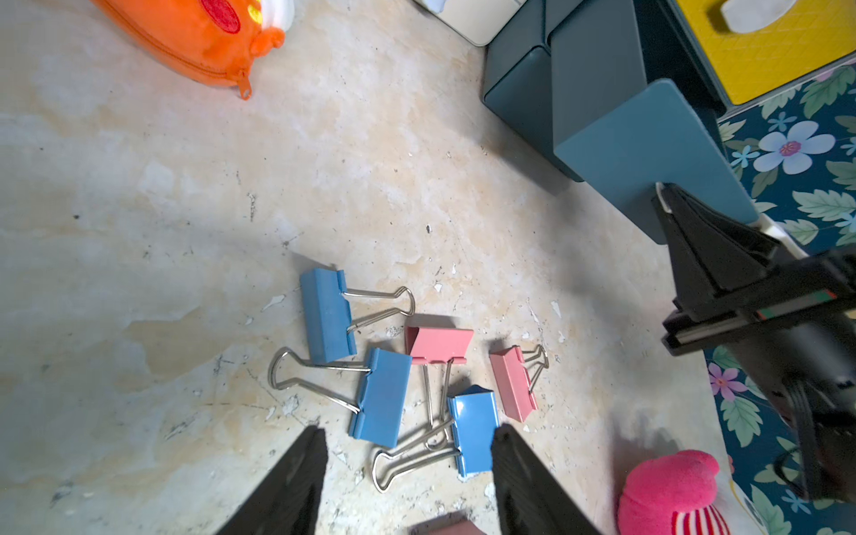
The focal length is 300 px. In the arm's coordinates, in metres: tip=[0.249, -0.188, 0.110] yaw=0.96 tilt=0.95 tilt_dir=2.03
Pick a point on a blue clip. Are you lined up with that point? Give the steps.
Blue clip: at (376, 424)
Spot straight below the gripper: (319, 410)
Gap right in the picture ≈ 0.032 m
Gap up in the picture ≈ -0.008 m
Picture right, in the arm's axes = (cos(yaw), sin(yaw)) = (cos(0.96), sin(0.96)) = (0.574, 0.819)
Picture up, in the arm's axes = (-sin(yaw), cos(yaw)) = (-0.819, 0.574)
Move = gap right * picture right + gap up * picture up = 0.032 * (0.574, 0.819) + (-0.008) * (-0.819, 0.574) = (0.025, 0.022) m
New position = tip + move = (0.249, -0.188) + (0.025, 0.022) = (0.274, -0.166) m
Distance to move = sqrt(0.025^2 + 0.022^2) = 0.033 m
Lined up (within 0.02 m)? 0.033 >= 0.02, so no
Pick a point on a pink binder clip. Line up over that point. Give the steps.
Pink binder clip: at (515, 387)
Spot straight below the gripper: (319, 410)
Gap right in the picture ≈ 0.152 m
Gap up in the picture ≈ 0.008 m
Picture right, in the arm's axes = (cos(yaw), sin(yaw)) = (cos(0.96), sin(0.96)) = (0.574, 0.819)
Picture up, in the arm's axes = (-sin(yaw), cos(yaw)) = (-0.819, 0.574)
Move = gap right * picture right + gap up * picture up = 0.152 * (0.574, 0.819) + 0.008 * (-0.819, 0.574) = (0.081, 0.129) m
New position = tip + move = (0.249, -0.188) + (0.081, 0.129) = (0.330, -0.059) m
Distance to move = sqrt(0.081^2 + 0.129^2) = 0.152 m
Lined up already (within 0.02 m)? 0.152 >= 0.02, so no
